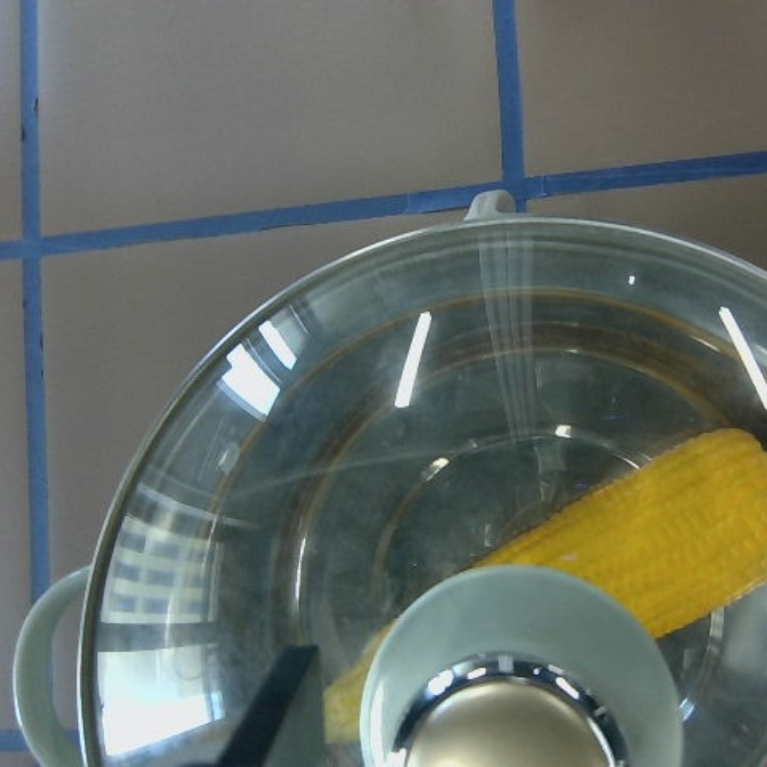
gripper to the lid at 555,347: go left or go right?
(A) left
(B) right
B
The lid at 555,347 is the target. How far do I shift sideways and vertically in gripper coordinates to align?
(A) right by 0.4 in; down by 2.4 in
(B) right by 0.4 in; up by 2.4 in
B
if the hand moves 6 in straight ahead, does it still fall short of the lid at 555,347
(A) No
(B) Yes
A
